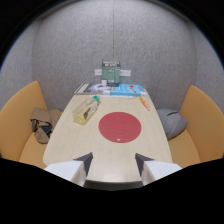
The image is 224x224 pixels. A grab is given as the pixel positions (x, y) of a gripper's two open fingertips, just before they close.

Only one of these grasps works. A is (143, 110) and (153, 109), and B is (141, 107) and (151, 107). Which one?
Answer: B

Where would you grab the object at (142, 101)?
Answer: [[140, 105], [150, 105]]

